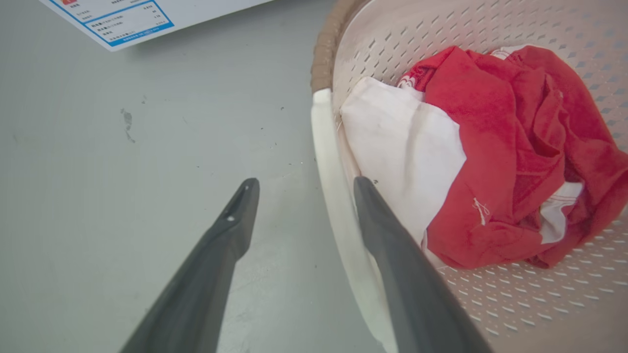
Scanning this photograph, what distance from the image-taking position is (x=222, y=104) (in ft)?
0.973

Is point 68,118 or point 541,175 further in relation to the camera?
point 68,118

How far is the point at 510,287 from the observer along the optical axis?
19.2cm

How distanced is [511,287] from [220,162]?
0.311m

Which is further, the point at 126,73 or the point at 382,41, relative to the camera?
the point at 126,73

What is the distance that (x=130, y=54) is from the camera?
31.0 centimetres

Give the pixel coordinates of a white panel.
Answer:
(215, 5)

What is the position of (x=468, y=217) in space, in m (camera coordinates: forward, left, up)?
(0.201, -0.131, -0.041)

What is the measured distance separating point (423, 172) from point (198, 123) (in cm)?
26.0

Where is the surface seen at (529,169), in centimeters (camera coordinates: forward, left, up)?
(20.8, -19.2, 0.0)

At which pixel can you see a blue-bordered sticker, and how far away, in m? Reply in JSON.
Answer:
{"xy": [113, 19], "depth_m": 0.227}

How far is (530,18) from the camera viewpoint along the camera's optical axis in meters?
0.197

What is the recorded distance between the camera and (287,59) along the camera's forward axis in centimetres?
29.7

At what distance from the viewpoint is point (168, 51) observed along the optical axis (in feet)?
1.006

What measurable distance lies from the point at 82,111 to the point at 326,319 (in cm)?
40.6

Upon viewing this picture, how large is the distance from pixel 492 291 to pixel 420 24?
22.6 cm

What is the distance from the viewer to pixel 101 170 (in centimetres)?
29.8

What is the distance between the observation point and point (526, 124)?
0.690 feet
